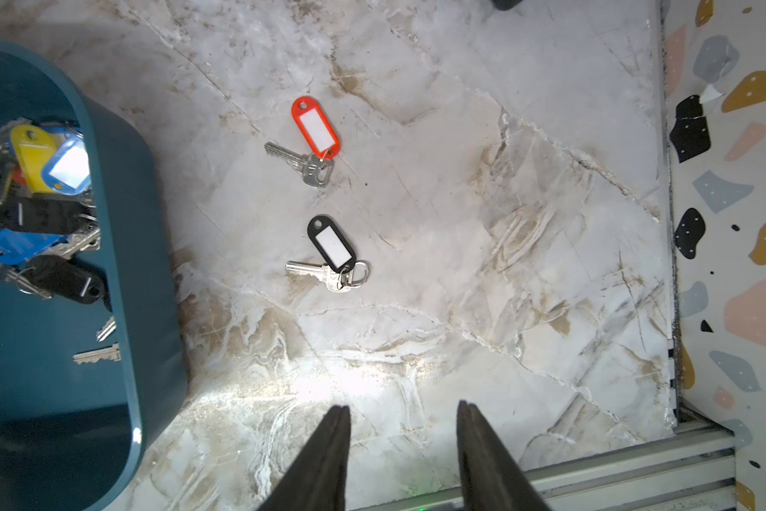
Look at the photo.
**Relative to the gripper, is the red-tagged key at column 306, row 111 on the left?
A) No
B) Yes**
B

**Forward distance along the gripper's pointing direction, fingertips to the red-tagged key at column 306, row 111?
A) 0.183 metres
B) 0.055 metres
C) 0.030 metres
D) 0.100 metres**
A

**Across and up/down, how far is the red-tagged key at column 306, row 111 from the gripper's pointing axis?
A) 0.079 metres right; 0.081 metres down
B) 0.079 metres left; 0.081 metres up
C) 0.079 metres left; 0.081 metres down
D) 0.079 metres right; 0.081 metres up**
B

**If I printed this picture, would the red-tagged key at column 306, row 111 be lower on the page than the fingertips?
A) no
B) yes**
A

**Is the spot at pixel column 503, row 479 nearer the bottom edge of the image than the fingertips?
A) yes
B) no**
A

